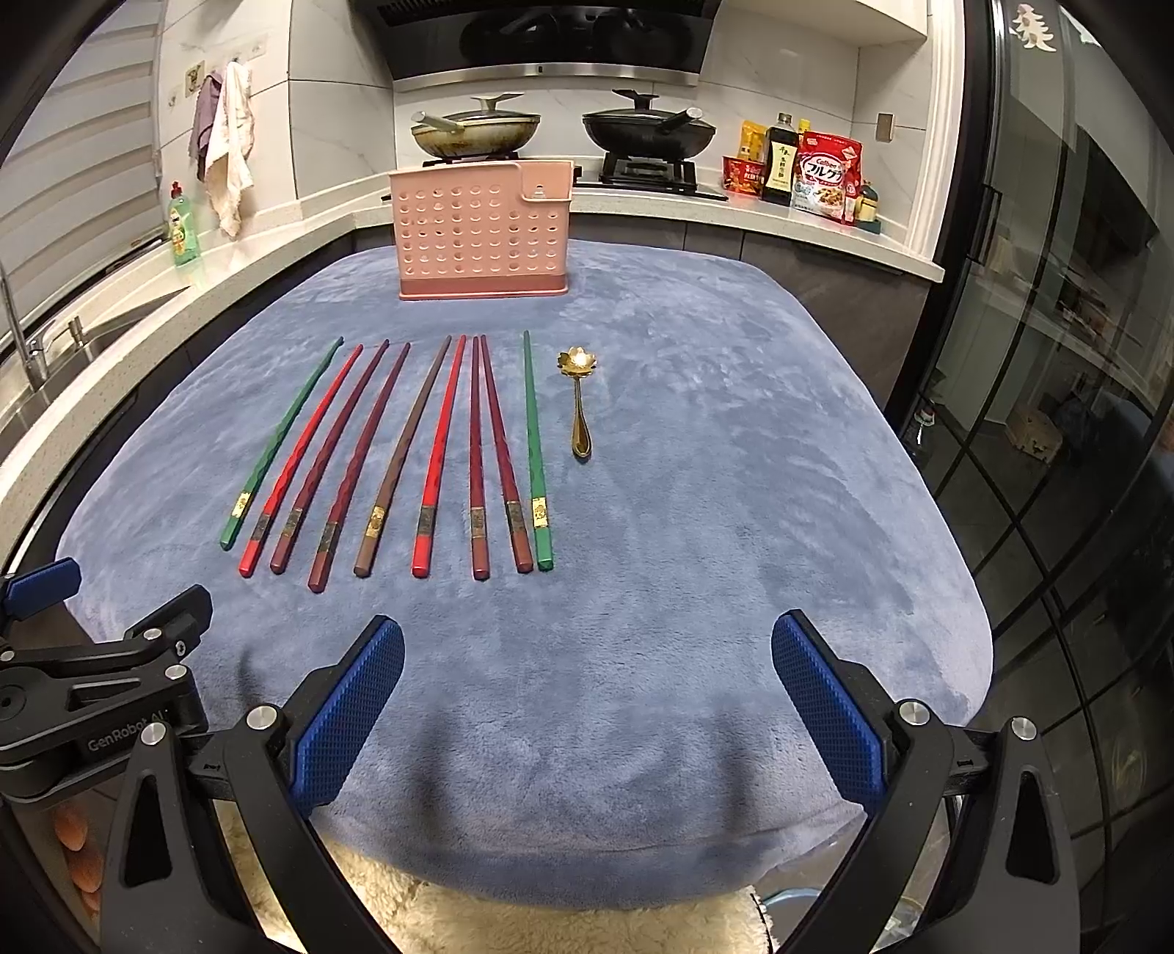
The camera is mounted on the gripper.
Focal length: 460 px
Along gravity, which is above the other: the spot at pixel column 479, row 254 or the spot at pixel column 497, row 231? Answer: the spot at pixel column 497, row 231
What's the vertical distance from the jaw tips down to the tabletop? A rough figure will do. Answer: around 54 millimetres
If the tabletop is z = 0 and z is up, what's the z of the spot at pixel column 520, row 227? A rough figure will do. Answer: around 75 millimetres
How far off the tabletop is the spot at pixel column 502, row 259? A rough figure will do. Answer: around 40 millimetres
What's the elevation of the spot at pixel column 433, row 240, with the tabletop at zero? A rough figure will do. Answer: around 64 millimetres
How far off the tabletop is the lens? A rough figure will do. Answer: around 171 millimetres
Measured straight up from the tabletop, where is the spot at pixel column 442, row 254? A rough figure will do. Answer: around 48 millimetres
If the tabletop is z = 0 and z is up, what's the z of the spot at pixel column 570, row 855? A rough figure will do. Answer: around 0 millimetres
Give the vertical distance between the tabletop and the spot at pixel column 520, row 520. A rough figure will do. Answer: around 0 millimetres
